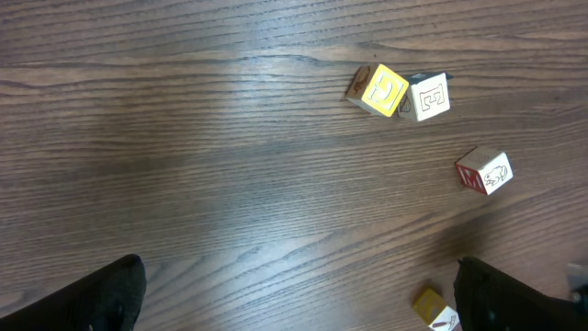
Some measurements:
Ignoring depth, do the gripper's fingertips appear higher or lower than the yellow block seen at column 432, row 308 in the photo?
The gripper's fingertips are higher in the photo.
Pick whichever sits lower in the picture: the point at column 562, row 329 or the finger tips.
In the picture, the point at column 562, row 329 appears lower than the finger tips.
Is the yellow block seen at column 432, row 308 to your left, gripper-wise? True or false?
false
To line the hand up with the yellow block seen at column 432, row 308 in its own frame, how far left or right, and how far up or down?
Move the gripper 14.5 centimeters to the right and 19.9 centimeters down.
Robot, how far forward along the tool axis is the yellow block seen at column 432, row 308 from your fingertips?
Estimated 14.4 centimeters.
